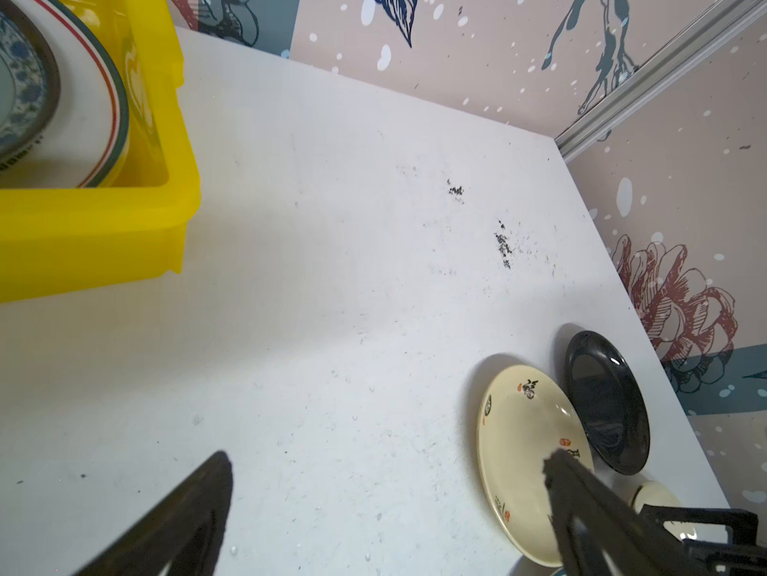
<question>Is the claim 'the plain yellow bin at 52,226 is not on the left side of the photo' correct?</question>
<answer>no</answer>
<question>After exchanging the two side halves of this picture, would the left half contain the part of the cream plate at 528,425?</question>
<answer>yes</answer>
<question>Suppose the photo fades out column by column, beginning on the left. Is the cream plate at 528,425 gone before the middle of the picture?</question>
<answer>no</answer>
